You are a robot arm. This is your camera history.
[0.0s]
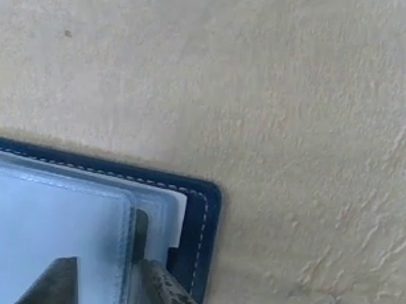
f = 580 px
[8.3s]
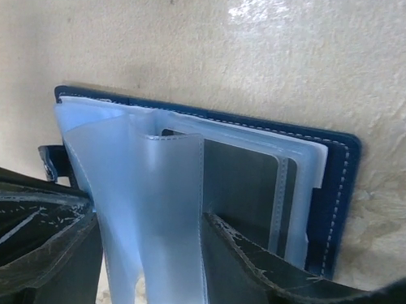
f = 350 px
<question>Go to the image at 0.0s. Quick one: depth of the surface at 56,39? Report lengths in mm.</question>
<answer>157 mm</answer>
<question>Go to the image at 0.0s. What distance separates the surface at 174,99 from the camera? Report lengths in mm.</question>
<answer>156 mm</answer>
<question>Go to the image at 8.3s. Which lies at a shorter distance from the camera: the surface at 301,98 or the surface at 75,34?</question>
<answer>the surface at 301,98</answer>
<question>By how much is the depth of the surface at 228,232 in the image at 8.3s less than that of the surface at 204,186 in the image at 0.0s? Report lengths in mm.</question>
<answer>43 mm</answer>
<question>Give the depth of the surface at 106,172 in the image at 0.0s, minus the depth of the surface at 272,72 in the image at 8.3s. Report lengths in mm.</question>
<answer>30 mm</answer>
